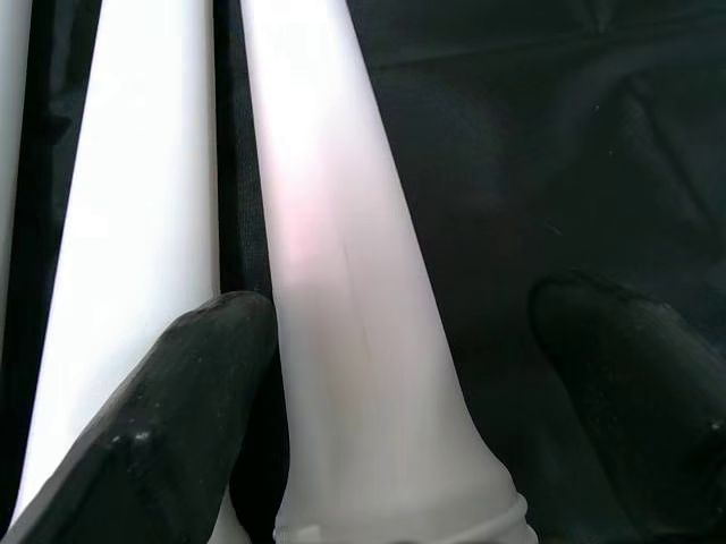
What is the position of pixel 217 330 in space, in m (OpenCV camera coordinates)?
(-0.024, 0.010, 0.075)

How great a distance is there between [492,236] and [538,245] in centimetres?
1.2

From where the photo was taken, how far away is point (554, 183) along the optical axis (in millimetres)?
133

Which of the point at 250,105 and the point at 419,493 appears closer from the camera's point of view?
the point at 419,493

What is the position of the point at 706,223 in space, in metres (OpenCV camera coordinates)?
(0.095, -0.012, 0.127)

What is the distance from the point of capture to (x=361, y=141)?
4.49 inches

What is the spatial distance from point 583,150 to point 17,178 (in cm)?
16.4

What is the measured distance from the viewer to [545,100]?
145 mm

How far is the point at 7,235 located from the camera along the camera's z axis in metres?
0.116

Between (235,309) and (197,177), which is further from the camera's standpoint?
(197,177)

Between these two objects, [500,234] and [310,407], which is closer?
[310,407]

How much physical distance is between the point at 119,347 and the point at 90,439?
0.040 metres

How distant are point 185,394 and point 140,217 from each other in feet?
0.193

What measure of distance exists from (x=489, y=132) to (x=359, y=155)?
51mm

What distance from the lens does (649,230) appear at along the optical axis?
0.415ft

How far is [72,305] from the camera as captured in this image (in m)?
0.094

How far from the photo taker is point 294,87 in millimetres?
120

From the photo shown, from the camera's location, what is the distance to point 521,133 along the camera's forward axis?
14.0 cm

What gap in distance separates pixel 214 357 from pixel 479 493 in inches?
2.09

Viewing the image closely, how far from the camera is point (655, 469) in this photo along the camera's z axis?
0.202 ft

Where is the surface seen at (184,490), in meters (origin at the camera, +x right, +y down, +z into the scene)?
(-0.024, 0.029, 0.060)
